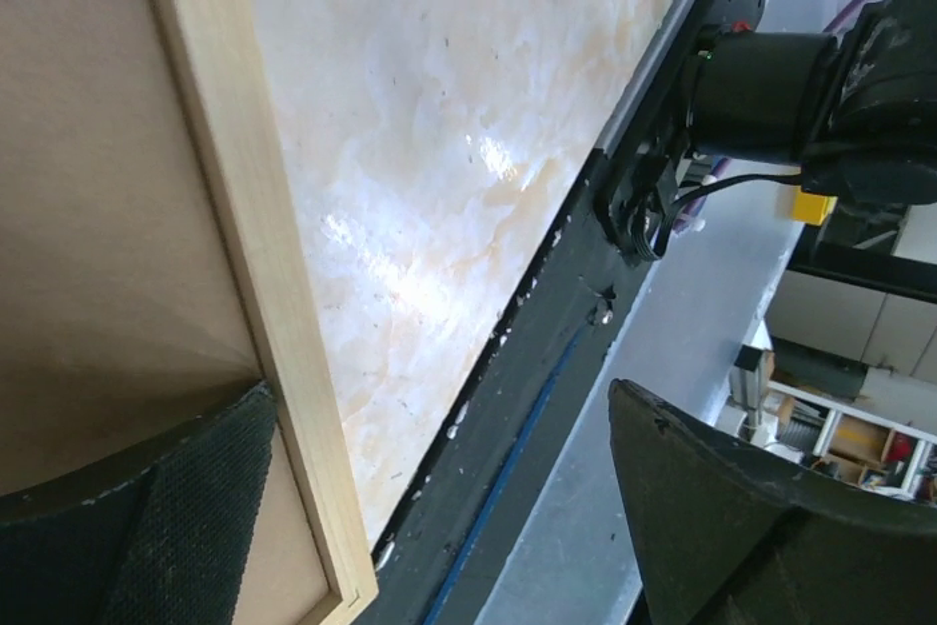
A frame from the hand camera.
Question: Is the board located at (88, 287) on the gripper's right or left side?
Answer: Left, I think.

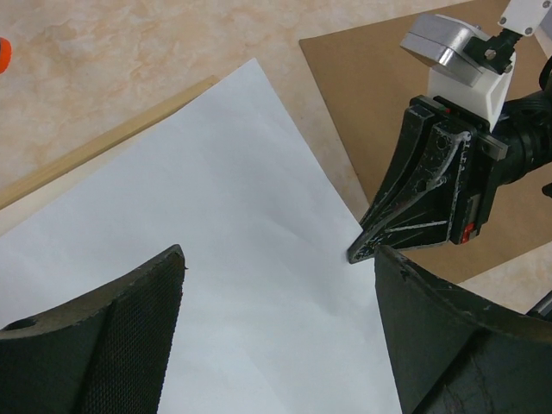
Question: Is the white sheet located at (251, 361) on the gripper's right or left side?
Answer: Left, I think.

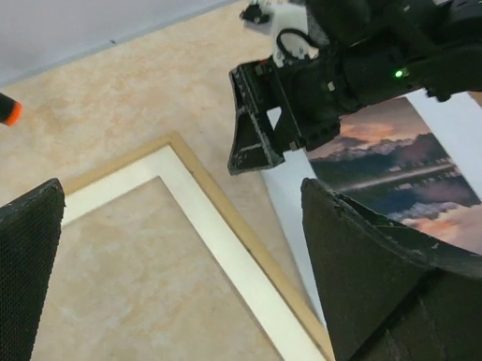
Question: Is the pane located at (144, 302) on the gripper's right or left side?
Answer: Left, I think.

